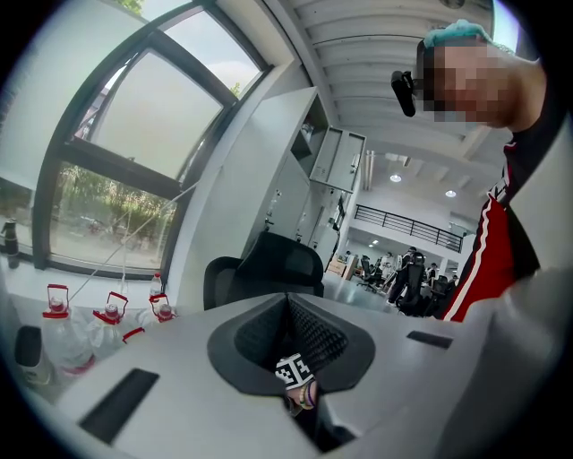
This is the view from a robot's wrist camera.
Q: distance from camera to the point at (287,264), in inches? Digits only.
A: 20.8
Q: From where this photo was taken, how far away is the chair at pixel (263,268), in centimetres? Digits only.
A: 46.1
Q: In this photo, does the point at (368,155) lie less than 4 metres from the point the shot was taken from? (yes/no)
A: no
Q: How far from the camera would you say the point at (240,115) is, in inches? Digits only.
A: 33.0
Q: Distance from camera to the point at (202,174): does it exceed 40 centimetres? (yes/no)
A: yes
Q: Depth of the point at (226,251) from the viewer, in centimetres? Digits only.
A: 53.3
